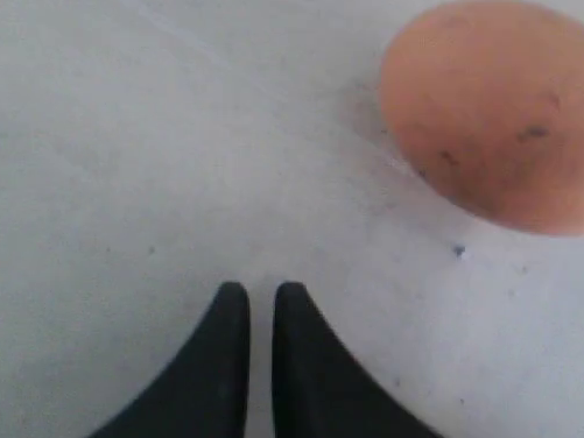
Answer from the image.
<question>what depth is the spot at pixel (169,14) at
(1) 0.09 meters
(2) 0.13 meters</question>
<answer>2</answer>
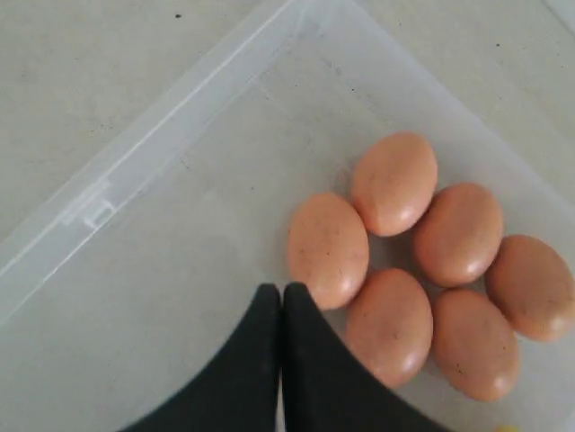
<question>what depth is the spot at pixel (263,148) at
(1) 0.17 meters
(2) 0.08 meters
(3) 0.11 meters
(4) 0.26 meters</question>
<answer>4</answer>
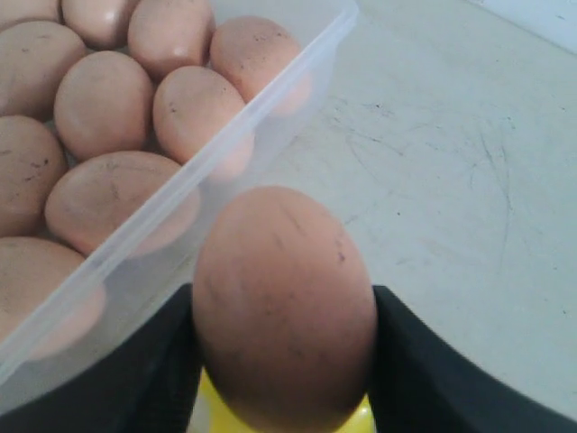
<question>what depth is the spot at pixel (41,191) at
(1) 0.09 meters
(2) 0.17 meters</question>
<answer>2</answer>
